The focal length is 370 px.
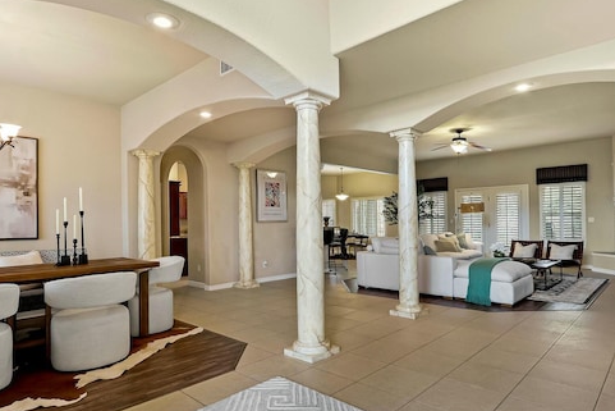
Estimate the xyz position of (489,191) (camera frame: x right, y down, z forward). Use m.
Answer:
(5.16, -0.38, 10.21)

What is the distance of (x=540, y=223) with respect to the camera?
929 centimetres

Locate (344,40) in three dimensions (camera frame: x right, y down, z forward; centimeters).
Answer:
(36, -154, 354)

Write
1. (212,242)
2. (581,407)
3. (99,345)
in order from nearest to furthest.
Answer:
(581,407), (99,345), (212,242)

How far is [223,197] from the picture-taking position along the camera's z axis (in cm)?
755

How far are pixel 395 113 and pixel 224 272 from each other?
454 cm

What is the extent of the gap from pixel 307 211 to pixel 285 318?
2011mm

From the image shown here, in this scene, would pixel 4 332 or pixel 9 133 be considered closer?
pixel 4 332

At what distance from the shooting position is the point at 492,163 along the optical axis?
10236 millimetres

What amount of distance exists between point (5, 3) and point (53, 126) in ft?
8.15

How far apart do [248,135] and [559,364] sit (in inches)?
228

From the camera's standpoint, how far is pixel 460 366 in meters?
3.04

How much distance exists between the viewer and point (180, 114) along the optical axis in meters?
4.93

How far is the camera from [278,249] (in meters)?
8.32

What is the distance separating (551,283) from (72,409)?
24.6 ft

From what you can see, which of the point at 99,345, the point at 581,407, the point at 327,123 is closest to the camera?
the point at 581,407

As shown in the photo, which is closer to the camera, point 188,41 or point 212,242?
point 188,41

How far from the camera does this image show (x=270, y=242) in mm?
8165

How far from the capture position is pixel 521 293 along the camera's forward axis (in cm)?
540

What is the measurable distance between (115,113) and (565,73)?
6.04 m

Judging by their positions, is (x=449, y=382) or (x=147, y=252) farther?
(x=147, y=252)

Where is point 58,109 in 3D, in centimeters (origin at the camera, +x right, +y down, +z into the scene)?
(-349, -133, 549)

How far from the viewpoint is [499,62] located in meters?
3.68
